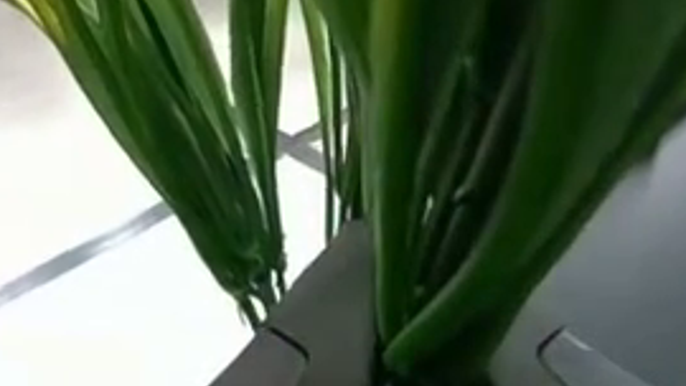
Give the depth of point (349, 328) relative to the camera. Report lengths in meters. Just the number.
0.075
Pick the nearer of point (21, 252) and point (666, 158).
point (666, 158)
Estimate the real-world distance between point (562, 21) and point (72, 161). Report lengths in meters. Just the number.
2.338
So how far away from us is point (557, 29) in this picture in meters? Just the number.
0.062
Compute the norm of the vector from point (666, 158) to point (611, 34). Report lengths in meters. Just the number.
0.504
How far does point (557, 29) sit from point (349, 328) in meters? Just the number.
0.032
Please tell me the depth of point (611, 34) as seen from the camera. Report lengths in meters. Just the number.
0.061
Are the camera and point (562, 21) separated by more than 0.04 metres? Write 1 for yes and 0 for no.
1
